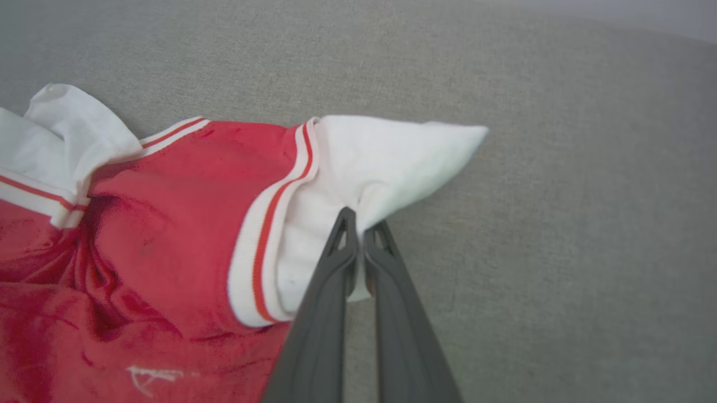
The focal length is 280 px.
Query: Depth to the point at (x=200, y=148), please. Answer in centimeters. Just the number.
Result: 17.2
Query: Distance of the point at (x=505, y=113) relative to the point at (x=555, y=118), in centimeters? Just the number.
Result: 3.3
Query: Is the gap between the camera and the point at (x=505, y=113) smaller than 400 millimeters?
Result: yes
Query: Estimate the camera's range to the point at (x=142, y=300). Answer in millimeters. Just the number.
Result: 137
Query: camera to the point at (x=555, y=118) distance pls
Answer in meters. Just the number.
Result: 0.178
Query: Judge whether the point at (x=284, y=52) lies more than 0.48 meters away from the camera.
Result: no
